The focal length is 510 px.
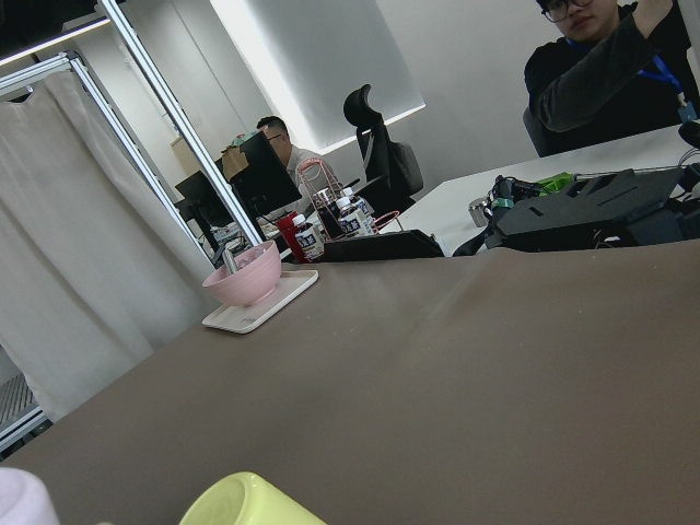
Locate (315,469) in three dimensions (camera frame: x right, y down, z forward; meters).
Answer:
(-0.036, 0.210, 0.508)

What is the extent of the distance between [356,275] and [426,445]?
0.56 meters

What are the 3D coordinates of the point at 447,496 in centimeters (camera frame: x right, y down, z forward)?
(7.5, 18.3, 39.3)

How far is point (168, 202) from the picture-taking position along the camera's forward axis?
187.1 centimetres

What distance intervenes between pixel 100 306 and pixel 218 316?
0.72m

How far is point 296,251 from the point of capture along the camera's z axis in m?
1.32

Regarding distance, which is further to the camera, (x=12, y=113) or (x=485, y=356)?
(x=12, y=113)

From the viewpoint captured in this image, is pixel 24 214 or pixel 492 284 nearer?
pixel 492 284

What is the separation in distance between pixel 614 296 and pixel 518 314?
100 millimetres

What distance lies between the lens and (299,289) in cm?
107.2

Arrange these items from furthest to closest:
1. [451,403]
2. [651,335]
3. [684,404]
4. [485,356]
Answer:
1. [485,356]
2. [451,403]
3. [651,335]
4. [684,404]

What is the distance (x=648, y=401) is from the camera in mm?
374

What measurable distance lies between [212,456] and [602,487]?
471mm

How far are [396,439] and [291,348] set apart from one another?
14.62 inches

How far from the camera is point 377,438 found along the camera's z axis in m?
0.50

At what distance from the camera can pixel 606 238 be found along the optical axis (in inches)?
25.12

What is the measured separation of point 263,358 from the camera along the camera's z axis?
33.70 inches

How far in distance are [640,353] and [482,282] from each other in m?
0.27

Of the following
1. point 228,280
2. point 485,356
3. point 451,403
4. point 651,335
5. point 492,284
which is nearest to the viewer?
point 651,335

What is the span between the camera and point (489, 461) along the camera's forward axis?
40.3 cm

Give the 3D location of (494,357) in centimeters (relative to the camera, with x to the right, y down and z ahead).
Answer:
(14.8, 9.9, 52.2)

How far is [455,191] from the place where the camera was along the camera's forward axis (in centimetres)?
157.1

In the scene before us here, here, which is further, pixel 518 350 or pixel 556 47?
pixel 556 47
